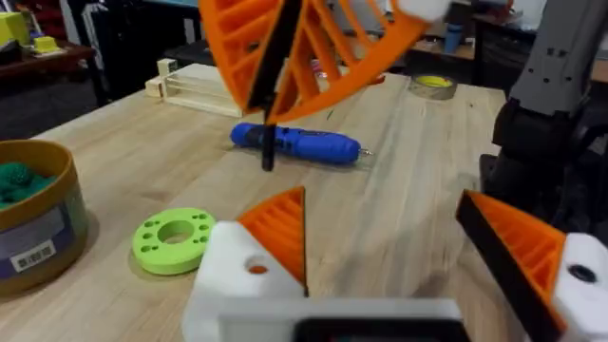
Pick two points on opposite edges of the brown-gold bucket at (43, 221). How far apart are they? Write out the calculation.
Physical span ≈ 14.6 cm
Edges: (44, 141), (44, 281)
Apparent span = 281 - 141 = 140 px
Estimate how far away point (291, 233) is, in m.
0.159
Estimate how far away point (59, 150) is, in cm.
36.2
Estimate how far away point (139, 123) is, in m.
0.633
